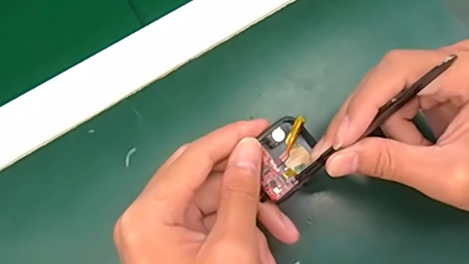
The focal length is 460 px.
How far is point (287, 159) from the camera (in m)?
0.266
